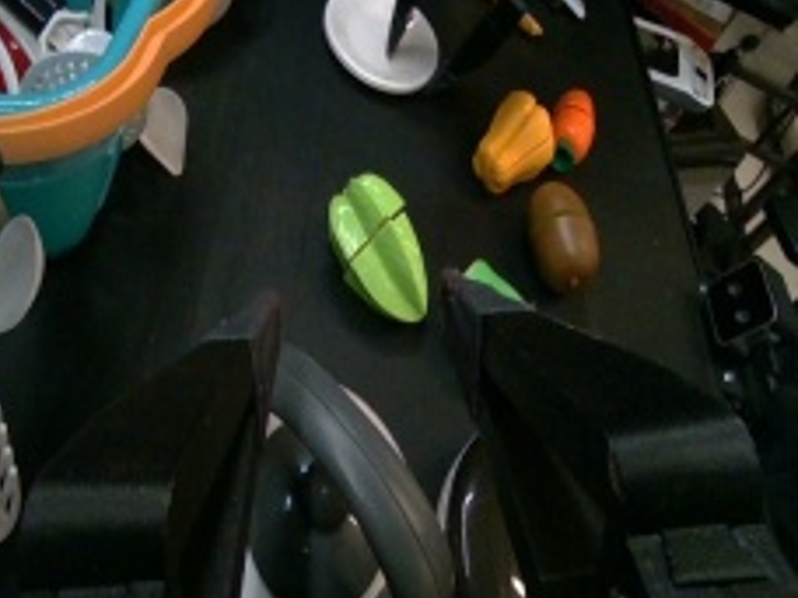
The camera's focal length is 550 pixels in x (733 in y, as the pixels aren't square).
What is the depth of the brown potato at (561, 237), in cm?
36.7
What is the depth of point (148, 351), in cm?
29.9
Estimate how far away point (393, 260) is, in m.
0.332
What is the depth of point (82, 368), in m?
0.285
